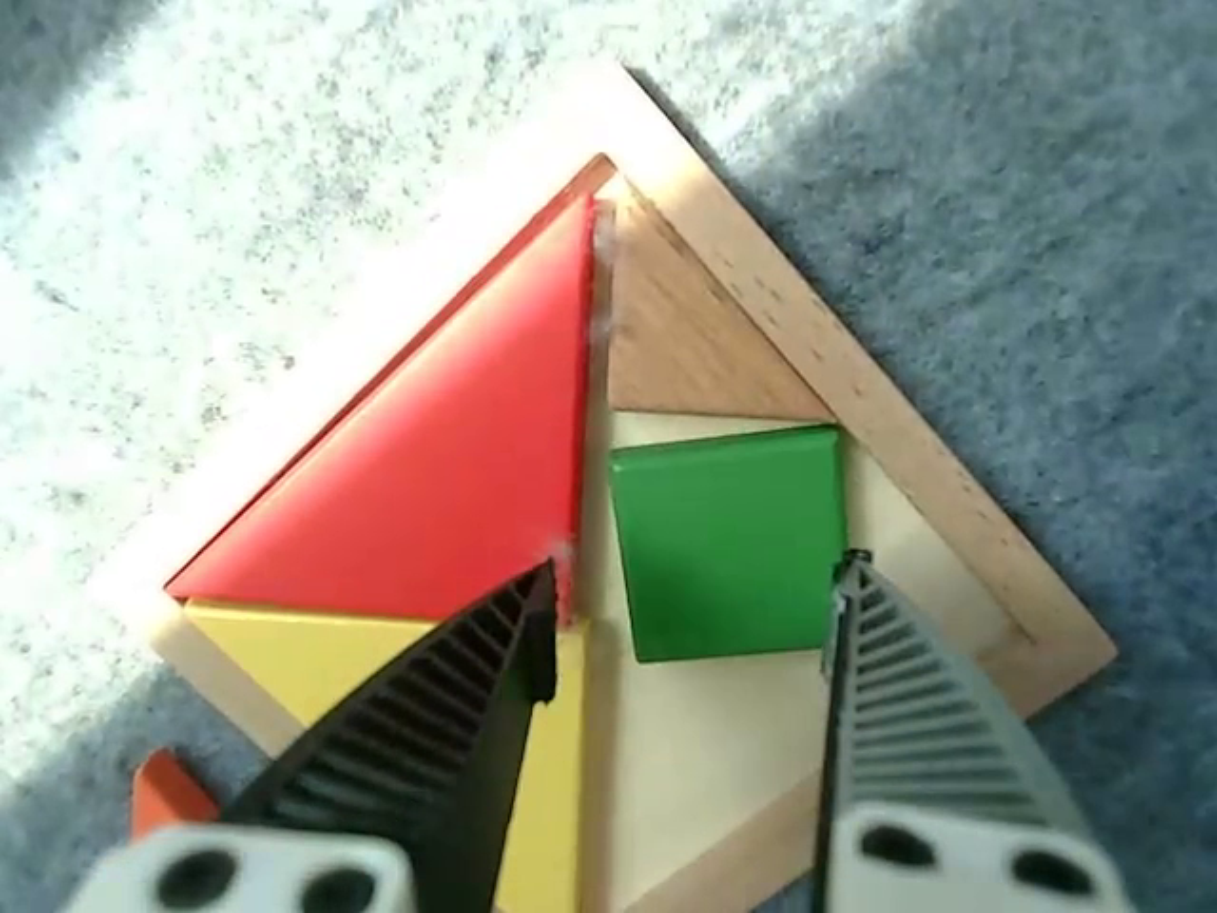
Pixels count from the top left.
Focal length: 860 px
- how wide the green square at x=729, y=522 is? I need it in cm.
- 3.4cm
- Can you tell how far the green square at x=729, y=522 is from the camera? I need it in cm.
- 13.2cm
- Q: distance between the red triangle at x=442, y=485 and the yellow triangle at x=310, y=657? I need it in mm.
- 39mm
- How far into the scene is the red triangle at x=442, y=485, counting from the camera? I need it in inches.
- 5.4in
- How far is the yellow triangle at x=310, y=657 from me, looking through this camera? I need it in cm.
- 14.6cm
